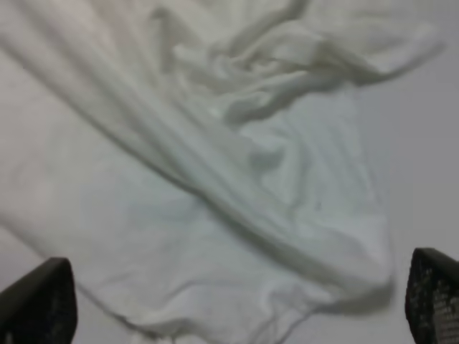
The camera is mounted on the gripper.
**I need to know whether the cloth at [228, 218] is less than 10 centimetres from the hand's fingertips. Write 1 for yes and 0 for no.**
0

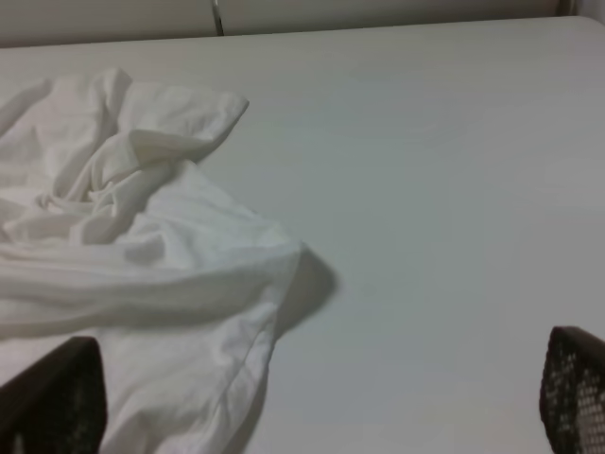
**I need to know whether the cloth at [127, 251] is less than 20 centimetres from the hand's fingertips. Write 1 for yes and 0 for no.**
0

